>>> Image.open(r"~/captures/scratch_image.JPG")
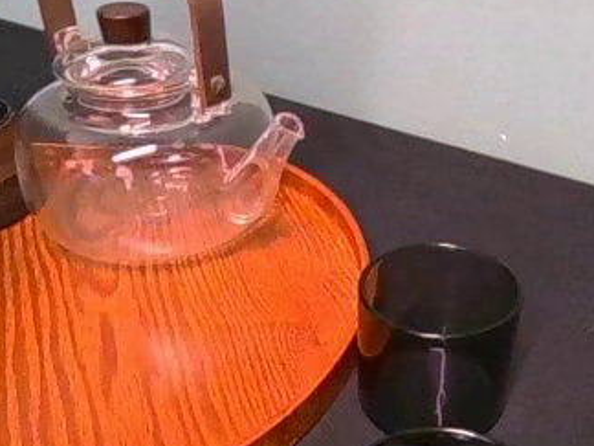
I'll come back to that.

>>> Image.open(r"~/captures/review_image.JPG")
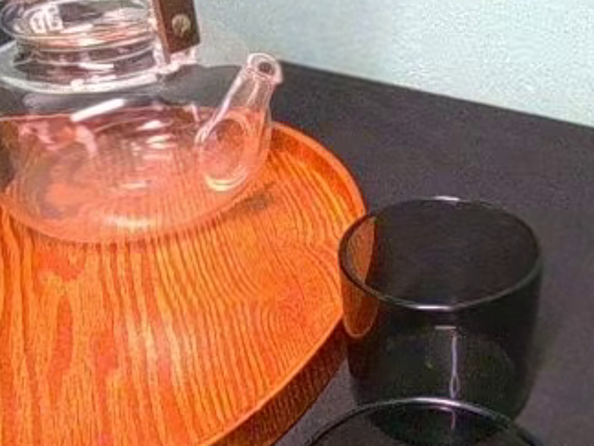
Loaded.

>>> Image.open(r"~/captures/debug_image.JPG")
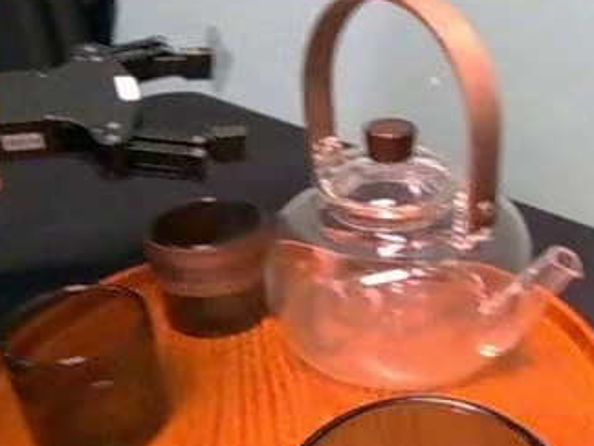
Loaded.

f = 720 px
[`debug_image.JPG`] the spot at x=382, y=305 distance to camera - 34 cm
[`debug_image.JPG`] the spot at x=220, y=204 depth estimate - 45 cm
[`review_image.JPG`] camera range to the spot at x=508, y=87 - 46 cm
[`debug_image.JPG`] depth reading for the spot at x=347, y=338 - 35 cm
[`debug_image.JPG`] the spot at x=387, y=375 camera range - 35 cm
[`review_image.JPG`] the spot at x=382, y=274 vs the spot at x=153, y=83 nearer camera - The spot at x=382, y=274
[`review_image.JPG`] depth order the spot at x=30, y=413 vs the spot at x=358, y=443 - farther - The spot at x=30, y=413
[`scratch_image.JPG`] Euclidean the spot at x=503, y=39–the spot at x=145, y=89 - 24 cm
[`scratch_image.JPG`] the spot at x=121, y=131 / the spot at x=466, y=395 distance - 21 cm
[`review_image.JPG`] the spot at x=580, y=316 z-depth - 27 cm
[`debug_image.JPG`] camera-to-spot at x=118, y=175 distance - 40 cm
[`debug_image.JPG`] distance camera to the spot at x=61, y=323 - 37 cm
